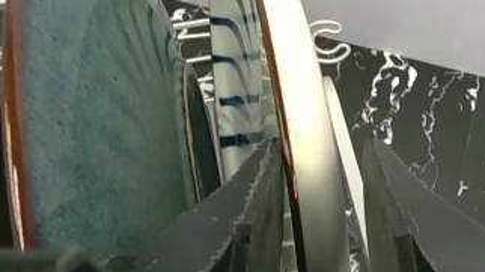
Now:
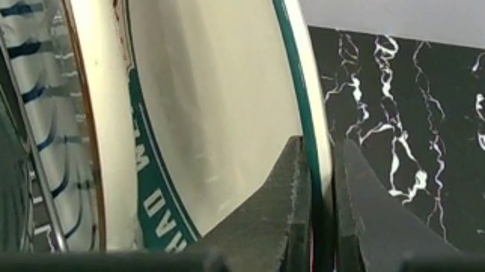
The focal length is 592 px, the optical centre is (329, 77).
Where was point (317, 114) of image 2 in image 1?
moved
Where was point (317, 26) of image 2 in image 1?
out of view
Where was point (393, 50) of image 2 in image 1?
out of view
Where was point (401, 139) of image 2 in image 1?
out of view
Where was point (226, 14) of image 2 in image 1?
hidden
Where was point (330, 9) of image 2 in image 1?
out of view
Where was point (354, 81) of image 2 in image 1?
out of view
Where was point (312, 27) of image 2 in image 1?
out of view
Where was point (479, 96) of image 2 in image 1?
out of view
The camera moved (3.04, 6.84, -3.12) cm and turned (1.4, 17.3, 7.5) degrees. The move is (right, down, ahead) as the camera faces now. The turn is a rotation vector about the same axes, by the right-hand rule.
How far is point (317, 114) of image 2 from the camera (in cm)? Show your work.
Same point in image 1: it moved, so can't triangulate
Depth by eye ≈ 12.4 cm
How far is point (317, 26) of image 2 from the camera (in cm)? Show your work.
Same point in image 1: out of view, so can't triangulate
Depth by eye ≈ 66.6 cm
